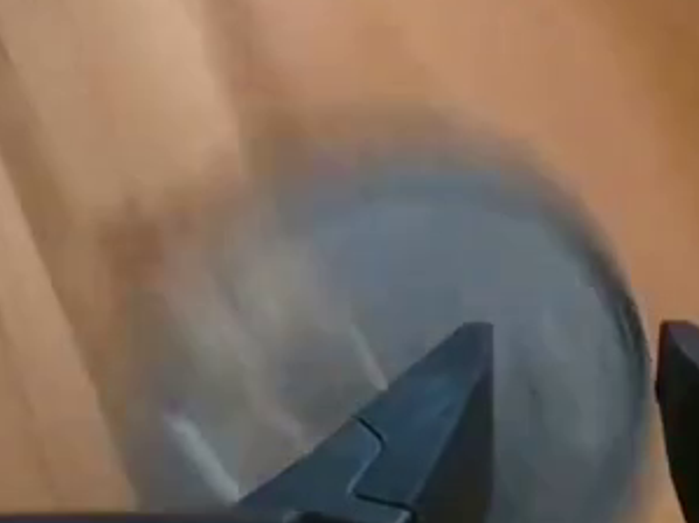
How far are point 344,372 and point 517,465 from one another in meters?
0.04

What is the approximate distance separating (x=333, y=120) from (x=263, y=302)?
1.71 inches

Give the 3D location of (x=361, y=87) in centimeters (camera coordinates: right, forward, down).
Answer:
(0.3, 17.7, -4.0)

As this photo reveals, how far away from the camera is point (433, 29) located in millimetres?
180

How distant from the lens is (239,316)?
0.17 metres

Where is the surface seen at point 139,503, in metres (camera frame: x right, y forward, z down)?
(-0.039, 0.159, 0.046)

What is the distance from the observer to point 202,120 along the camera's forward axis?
0.571 ft

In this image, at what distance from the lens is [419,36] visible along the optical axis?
0.18m

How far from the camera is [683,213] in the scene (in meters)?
0.17

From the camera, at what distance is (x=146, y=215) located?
170 mm

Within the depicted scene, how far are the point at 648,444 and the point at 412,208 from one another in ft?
0.25

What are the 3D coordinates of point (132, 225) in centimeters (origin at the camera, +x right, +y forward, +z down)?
(-4.3, 16.9, -0.8)

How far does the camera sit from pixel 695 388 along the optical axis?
82 mm

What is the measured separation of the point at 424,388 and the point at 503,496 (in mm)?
87

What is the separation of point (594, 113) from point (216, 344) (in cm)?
10.2

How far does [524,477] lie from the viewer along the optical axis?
0.16 m

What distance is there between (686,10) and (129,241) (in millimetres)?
146

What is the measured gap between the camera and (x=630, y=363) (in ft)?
0.54
